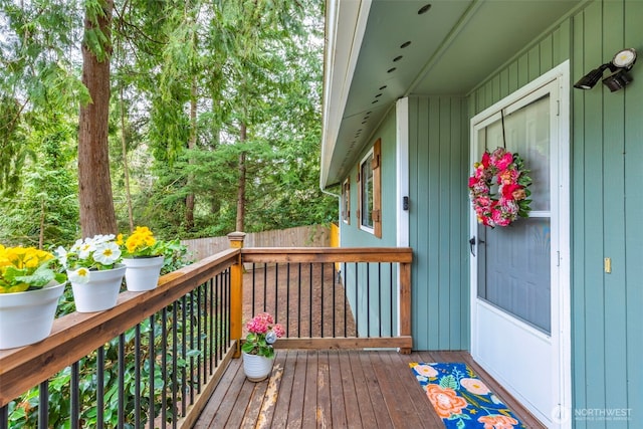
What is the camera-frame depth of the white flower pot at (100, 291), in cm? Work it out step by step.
Edge pixels: (68, 273), (124, 273)
Physical size parallel to the image plane ≈ 18.3 cm
Size in the image = 124 - 68 = 56 px
Focal length ≈ 290 px
Depth = focal length · physical size / size in the image = 290 · 18.3 / 56 = 94.8 cm
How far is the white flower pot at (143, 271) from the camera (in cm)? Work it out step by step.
Edge pixels: (122, 262), (163, 262)
Physical size parallel to the image plane ≈ 17.0 cm
Size in the image = 163 - 122 = 41 px
Depth = focal length · physical size / size in the image = 290 · 17.0 / 41 = 120.2 cm
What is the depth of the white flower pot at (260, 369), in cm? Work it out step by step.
Edge pixels: (242, 364), (273, 364)
Physical size parallel to the image plane ≈ 21.9 cm
Size in the image = 273 - 242 = 31 px
Depth = focal length · physical size / size in the image = 290 · 21.9 / 31 = 204.9 cm
